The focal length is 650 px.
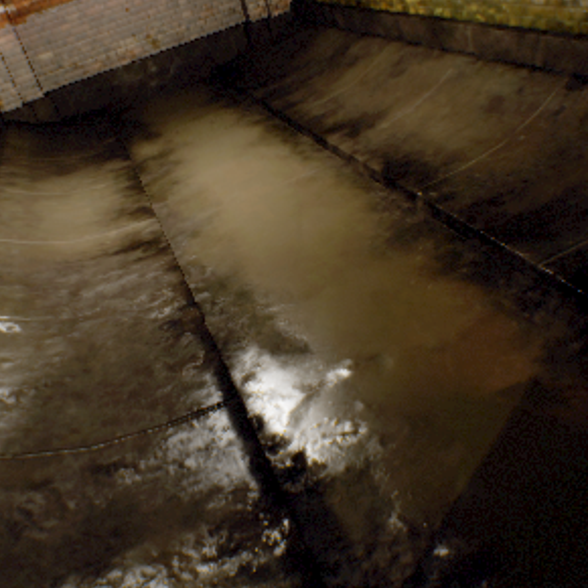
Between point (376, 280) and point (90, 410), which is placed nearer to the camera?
point (90, 410)

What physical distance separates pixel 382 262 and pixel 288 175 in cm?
183

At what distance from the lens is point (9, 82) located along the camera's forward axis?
27.3 ft

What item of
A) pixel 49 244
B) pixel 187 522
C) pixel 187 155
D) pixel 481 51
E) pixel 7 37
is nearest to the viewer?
pixel 187 522

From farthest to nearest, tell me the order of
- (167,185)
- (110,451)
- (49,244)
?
(167,185), (49,244), (110,451)

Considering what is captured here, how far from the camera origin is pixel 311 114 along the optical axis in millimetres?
6371

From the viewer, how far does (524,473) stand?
259cm

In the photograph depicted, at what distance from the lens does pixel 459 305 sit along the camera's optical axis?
11.5ft

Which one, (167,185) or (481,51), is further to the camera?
(167,185)

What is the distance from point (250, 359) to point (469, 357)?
3.73 feet

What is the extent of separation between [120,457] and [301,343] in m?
1.14

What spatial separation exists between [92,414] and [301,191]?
269 cm

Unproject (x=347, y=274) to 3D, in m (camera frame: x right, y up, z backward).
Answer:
(0.32, 0.13, -4.03)

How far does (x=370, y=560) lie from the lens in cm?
245

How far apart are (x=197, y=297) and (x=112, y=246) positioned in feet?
3.52

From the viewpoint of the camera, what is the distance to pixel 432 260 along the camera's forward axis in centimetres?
393

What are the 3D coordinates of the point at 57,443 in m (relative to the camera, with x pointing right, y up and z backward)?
(-1.09, -0.67, -2.99)

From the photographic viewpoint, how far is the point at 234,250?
4.67 metres

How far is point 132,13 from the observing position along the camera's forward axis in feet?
29.0

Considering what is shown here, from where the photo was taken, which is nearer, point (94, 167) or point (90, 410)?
point (90, 410)

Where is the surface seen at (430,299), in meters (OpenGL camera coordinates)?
(0.73, -0.01, -3.62)

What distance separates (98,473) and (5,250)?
2.53 m

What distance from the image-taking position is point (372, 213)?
460 cm
